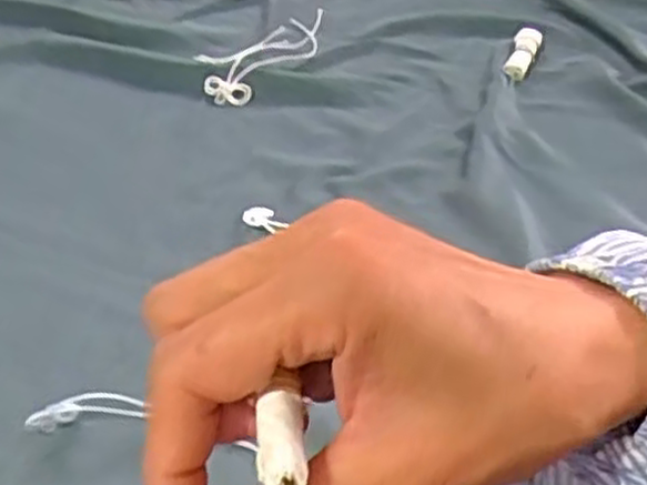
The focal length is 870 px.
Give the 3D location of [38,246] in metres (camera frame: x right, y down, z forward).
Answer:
(-0.171, 0.003, 0.527)

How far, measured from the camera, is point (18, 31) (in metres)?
0.733

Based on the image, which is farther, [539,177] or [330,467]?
[539,177]

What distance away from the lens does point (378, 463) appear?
20.7 centimetres

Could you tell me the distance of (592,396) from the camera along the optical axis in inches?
8.61

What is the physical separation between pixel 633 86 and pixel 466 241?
0.660 ft

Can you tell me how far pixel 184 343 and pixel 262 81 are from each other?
18.22 inches

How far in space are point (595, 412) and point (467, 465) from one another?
3.7 cm

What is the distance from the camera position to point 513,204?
1.664 ft

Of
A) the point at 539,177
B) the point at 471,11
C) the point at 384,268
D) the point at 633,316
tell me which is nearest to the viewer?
the point at 384,268

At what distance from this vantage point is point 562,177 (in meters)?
0.526

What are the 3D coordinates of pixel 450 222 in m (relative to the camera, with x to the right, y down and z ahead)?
(0.074, -0.012, 0.506)

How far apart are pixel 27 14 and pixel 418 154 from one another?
397mm

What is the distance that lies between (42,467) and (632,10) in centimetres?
56.9

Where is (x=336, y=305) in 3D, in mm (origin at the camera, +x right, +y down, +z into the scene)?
(3, 14, 199)

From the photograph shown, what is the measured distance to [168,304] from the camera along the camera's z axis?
0.742 feet

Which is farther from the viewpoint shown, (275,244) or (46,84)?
(46,84)

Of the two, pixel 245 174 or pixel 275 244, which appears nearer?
pixel 275 244

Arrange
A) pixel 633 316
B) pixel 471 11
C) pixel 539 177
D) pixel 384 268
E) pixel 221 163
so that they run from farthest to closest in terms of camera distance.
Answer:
pixel 471 11 → pixel 221 163 → pixel 539 177 → pixel 633 316 → pixel 384 268

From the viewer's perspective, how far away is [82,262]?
1.692 ft

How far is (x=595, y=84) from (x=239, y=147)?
254 millimetres

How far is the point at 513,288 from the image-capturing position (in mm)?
229

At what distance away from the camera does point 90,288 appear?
1.641ft
